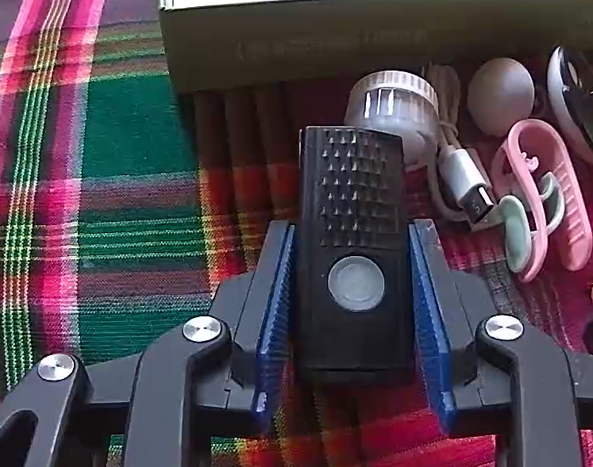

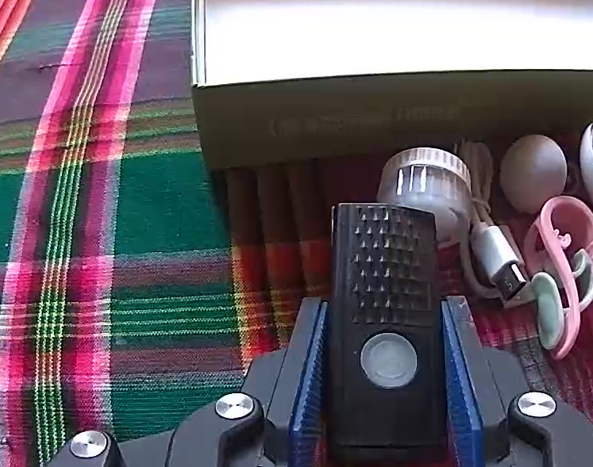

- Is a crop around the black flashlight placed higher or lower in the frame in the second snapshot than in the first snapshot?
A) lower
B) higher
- A
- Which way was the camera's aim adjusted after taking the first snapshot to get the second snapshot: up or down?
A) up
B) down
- A
